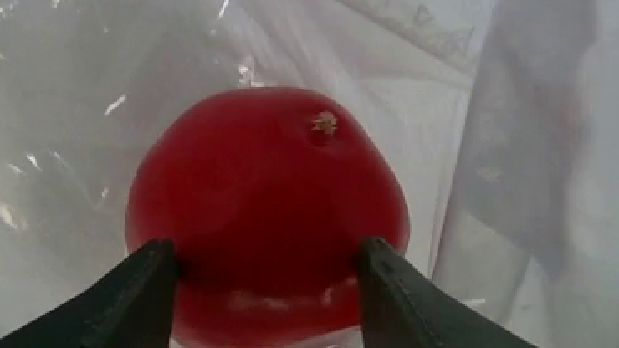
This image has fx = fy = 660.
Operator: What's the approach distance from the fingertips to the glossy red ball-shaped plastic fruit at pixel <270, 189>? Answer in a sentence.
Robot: The fingertips would draw level with the glossy red ball-shaped plastic fruit at pixel <270, 189> after a forward move of 0.8 cm.
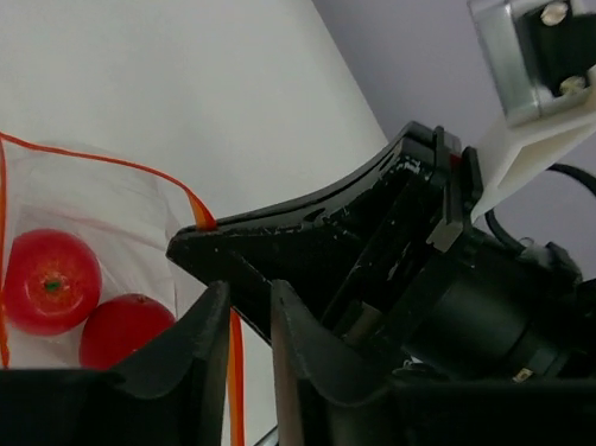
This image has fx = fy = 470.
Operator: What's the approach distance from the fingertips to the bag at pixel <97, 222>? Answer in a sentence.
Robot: The fingertips would draw level with the bag at pixel <97, 222> after a forward move of 18.8 cm.
